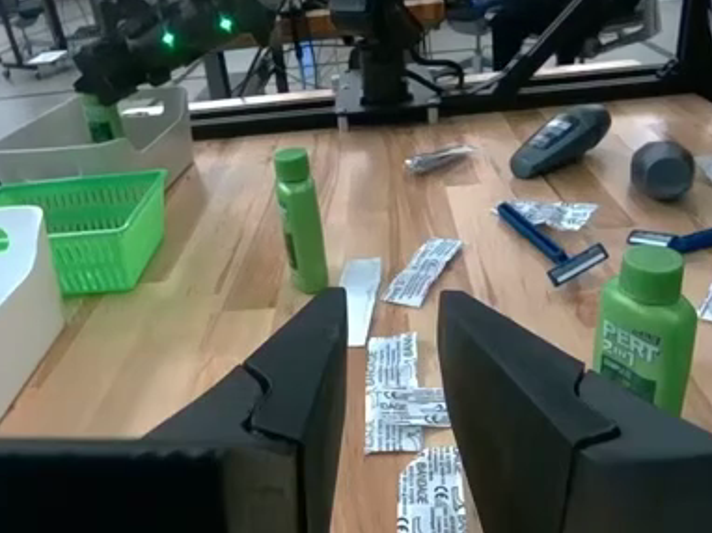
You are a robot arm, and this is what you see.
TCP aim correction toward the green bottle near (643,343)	right by 4.4 in, down by 2.9 in
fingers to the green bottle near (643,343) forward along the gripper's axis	4.6 in
